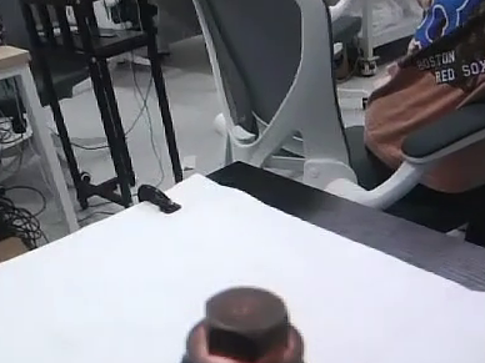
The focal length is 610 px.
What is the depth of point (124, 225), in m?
0.752
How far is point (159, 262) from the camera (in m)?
0.661
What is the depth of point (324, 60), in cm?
101.5
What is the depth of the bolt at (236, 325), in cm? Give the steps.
Actual size ~ 1.4 cm
Opposite edges: (206, 325), (289, 325)
Size in pixels = 289 - 206 = 83 px
Depth = focal length * actual size / size in pixels = 610 * 1.4 / 83 = 10.3 cm
